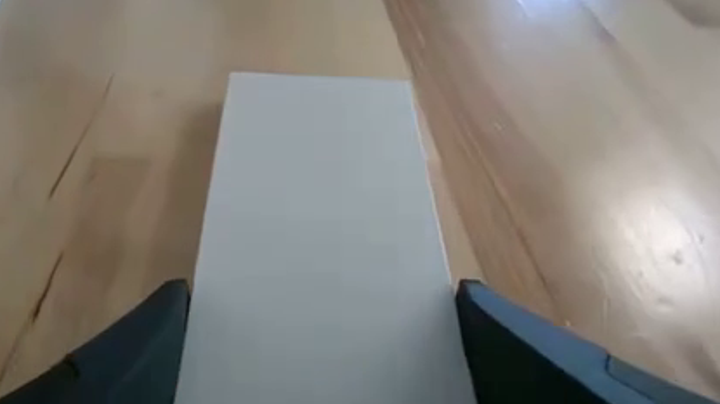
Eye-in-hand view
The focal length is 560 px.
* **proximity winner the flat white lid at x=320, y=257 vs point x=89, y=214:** The flat white lid at x=320, y=257
